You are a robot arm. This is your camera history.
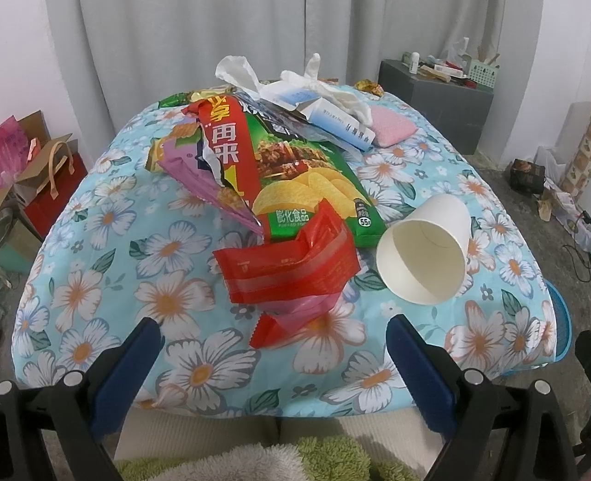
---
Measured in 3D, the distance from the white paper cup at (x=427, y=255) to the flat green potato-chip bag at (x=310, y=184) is 0.114 m.
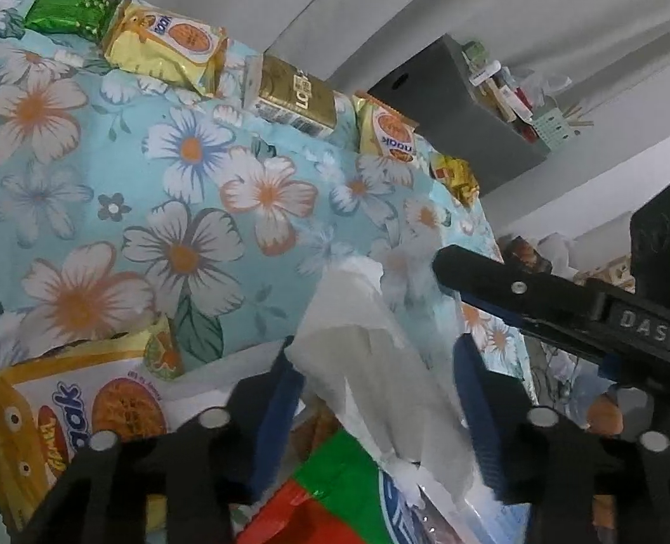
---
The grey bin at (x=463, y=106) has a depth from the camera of 0.948 m.
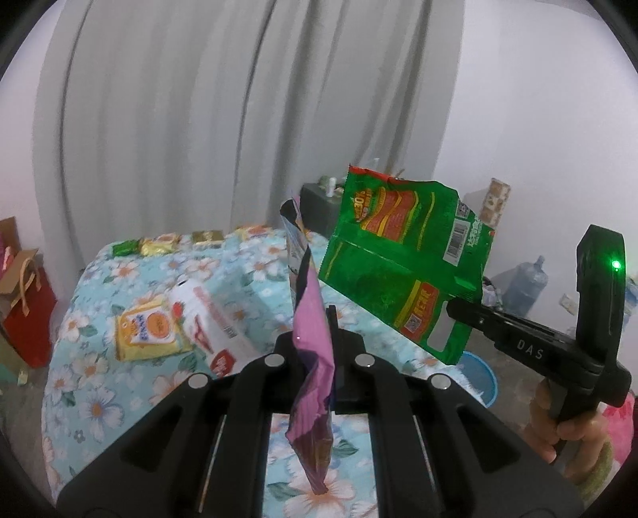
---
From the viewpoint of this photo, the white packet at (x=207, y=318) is 0.254 m away.
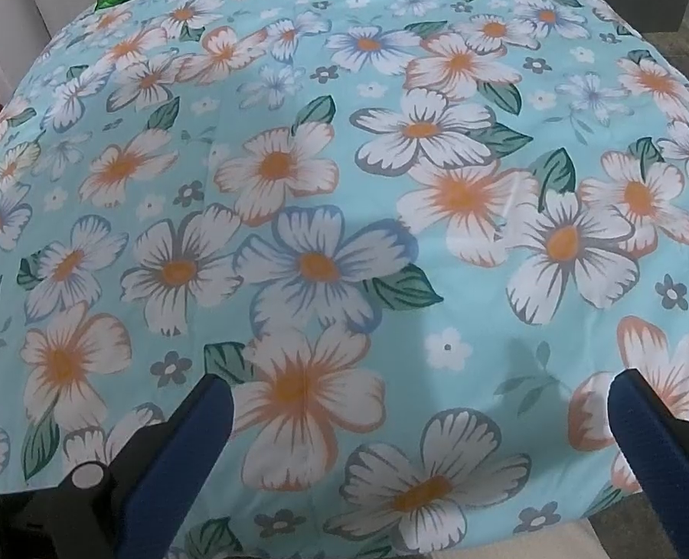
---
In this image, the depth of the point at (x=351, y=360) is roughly 0.170 m.
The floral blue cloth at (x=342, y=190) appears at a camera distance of 0.218 m.
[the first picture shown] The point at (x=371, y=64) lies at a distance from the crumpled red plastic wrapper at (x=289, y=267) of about 1.287 m.
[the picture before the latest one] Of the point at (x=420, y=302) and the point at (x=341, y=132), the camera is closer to the point at (x=420, y=302).
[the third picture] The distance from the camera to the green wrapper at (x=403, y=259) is 0.229 m.
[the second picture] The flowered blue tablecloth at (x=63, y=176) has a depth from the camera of 0.156 m.
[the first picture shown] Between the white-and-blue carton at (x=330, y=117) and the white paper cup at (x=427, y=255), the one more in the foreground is the white paper cup.
